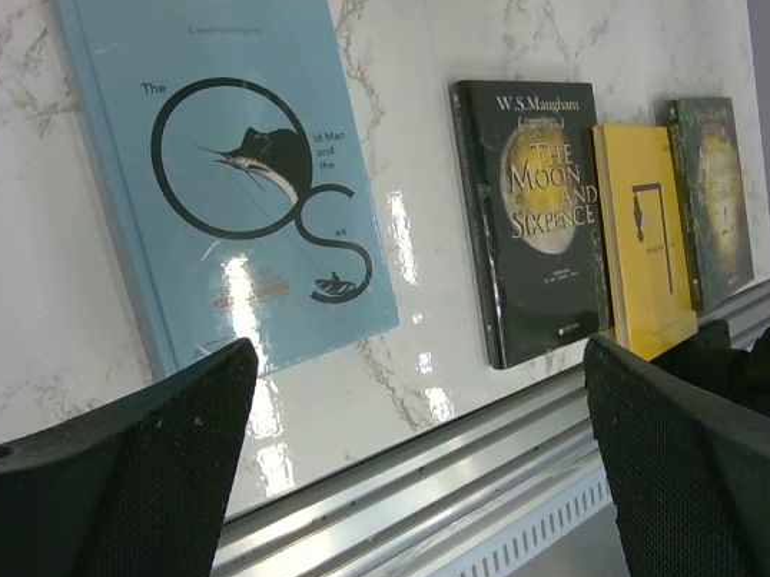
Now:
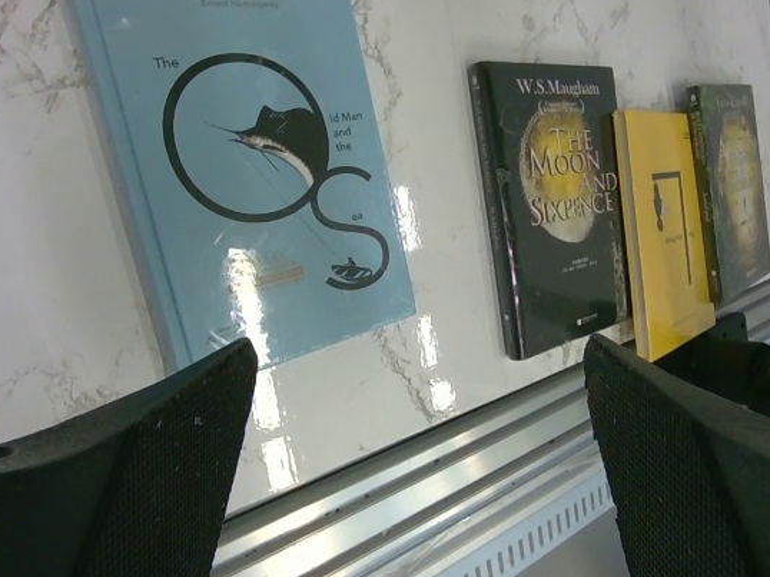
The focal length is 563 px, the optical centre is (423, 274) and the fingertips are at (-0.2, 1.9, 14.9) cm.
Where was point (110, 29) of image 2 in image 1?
[99, 56]
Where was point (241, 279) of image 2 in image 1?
[227, 295]
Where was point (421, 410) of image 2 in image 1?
[406, 419]
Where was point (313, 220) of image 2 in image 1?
[297, 236]
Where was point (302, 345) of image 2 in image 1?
[288, 357]
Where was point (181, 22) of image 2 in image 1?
[168, 49]
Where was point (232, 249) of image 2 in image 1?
[218, 266]
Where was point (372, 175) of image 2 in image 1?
[355, 192]
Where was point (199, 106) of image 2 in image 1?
[186, 129]
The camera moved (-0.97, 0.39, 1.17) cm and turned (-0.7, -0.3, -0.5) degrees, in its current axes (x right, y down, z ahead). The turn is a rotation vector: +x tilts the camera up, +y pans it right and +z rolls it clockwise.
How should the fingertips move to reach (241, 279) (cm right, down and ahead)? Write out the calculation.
Match in image 1: (227, 295)
Lens distortion: small
Without the rotation = (227, 295) rotated by (0.7, 0.3, 0.5) degrees = (230, 286)
Disparity in x = 230 - 241 = -11 px
Pixels from centre = 230 - 423 = -193 px
Depth = (focal length * move right - pixels from centre * move ahead) / disparity = (563 * (-0.97) - (-193) * 1.17) / (-11) = (-546.11 - (-225.81)) / (-11) = -320.3 / (-11) = 29.1 cm
Right of the camera = (x - centre x) * depth / focal length = (241 - 423) * 29.1 / 563 = -9.4 cm
Down from the camera = (y - centre y) * depth / focal length = (279 - 274) * 29.1 / 563 = 0.3 cm
From the fingertips = (right, down, depth) - fingertips = (-9.4, 0.3, 29.1) - (-0.2, 1.9, 14.9) = (-9.2, -1.6, 14.2) cm
Between the fingers? no
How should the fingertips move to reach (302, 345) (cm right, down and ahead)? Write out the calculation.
Match in image 1: (288, 357)
Lens distortion: small, but the point shifts too little to triangulate reliably
Depth by eye ≈ 32.0 cm
Right of the camera = (x - centre x) * depth / focal length = (302 - 423) * 32.0 / 563 = -6.9 cm
Down from the camera = (y - centre y) * depth / focal length = (345 - 274) * 32.0 / 563 = 4.0 cm
From the fingertips = (right, down, depth) - fingertips = (-6.9, 4.0, 32.0) - (-0.2, 1.9, 14.9) = (-6.7, 2.1, 17.1) cm
Between the fingers? no
